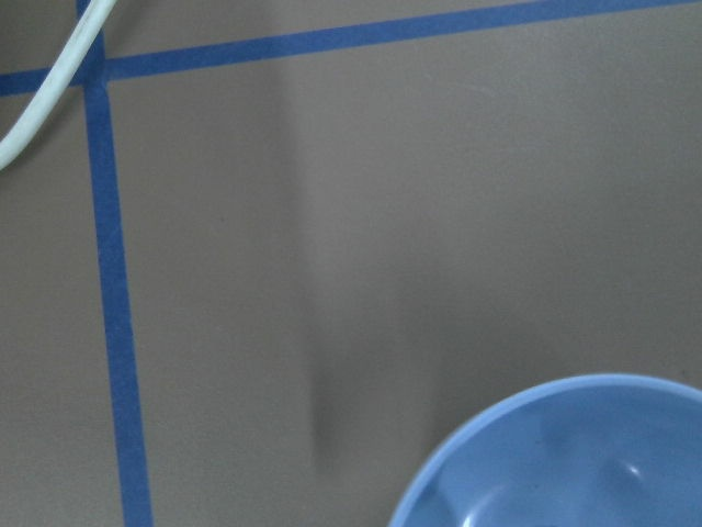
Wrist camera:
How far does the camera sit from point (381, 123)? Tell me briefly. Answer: Maybe 222 millimetres.
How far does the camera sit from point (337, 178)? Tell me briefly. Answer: Maybe 217 millimetres.
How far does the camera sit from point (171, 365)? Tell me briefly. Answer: Maybe 200 millimetres.
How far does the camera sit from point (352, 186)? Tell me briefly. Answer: Maybe 216 millimetres.
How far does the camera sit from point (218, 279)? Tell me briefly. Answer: Maybe 207 millimetres.
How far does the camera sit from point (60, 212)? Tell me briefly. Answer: Maybe 209 millimetres.
